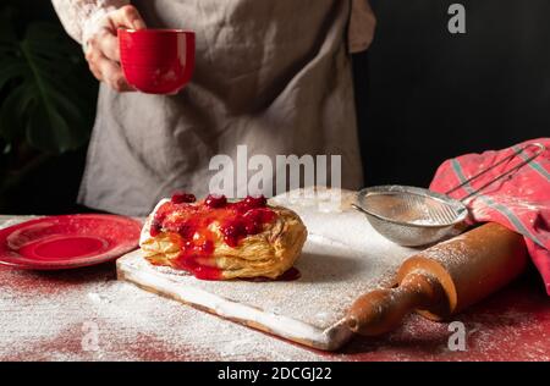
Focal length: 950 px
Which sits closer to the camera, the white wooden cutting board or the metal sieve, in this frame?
The white wooden cutting board is the nearer one.
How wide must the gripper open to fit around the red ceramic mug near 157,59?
Something like 9.5 cm.
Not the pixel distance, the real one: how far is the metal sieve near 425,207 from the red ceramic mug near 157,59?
Looks like 39.0 cm.
